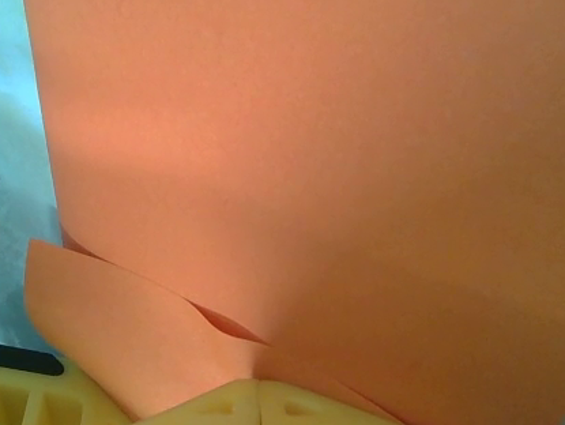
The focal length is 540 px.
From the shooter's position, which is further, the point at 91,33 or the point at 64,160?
the point at 64,160

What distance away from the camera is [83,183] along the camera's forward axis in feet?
0.331

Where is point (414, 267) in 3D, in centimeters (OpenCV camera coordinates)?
(1.6, 0.7, 6.4)

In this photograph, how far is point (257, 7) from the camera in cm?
6.2

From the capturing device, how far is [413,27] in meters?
0.053

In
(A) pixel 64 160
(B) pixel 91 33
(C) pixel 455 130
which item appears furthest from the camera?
(A) pixel 64 160

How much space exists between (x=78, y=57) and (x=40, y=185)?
39 mm

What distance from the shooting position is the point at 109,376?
11.6 cm

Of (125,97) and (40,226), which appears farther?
(40,226)

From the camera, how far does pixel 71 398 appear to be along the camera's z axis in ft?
0.384

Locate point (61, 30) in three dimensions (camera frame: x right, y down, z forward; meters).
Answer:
(-0.037, -0.030, 0.087)

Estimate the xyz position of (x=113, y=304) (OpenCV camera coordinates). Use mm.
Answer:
(-34, 19, 108)

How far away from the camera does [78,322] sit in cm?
11.7

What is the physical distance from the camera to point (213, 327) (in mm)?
91

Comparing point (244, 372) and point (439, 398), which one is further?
point (244, 372)

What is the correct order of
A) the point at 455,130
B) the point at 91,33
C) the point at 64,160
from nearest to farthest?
the point at 455,130 → the point at 91,33 → the point at 64,160

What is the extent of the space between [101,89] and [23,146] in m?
0.037

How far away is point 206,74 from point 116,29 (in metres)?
0.019

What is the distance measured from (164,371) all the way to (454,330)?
6.3 cm

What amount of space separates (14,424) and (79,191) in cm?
5.6

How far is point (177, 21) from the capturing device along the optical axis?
0.070m

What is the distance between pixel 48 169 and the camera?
110 millimetres
